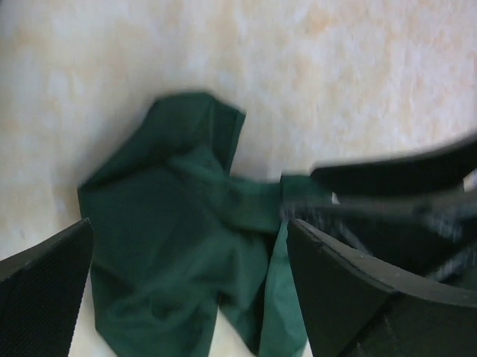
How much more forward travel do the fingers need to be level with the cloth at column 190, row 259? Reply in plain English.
Ignoring sideways offset, the cloth at column 190, row 259 is ahead of the fingertips along the gripper's axis by 20 millimetres.

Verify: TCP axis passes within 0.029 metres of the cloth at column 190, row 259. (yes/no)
no

